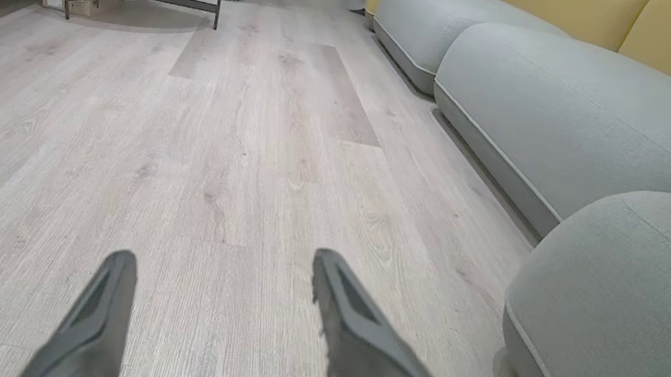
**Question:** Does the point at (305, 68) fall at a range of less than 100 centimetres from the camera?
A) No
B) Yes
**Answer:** A)

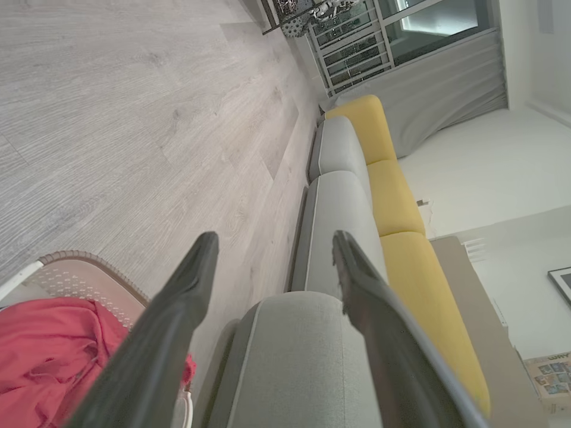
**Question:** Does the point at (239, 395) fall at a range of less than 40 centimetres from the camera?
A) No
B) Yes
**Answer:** A)

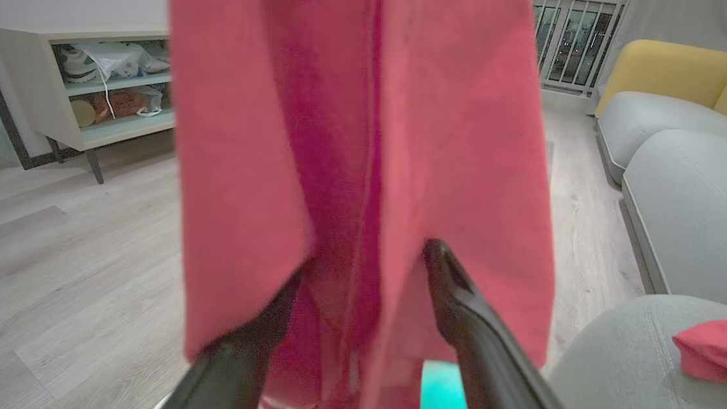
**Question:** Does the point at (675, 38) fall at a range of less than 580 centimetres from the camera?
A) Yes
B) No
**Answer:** A)

